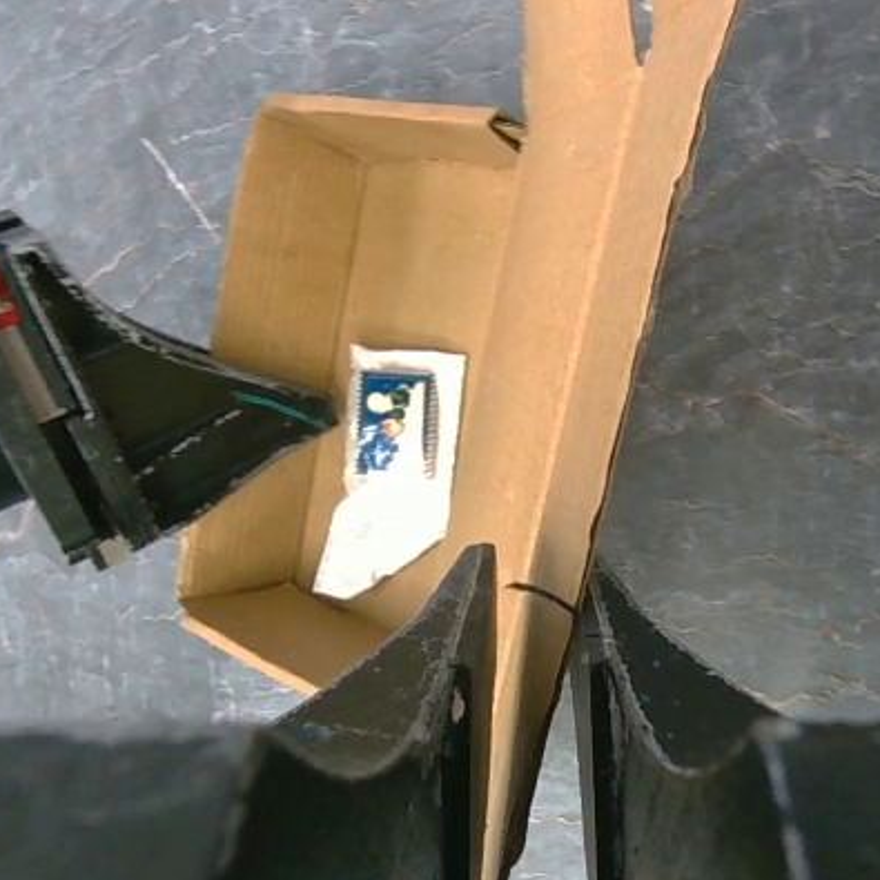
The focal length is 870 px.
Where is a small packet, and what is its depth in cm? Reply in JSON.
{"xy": [404, 415], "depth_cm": 31.1}
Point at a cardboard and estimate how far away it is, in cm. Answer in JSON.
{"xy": [395, 223], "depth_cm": 31.7}
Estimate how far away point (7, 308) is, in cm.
23.0
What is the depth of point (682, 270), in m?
0.265
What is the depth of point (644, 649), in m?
0.097
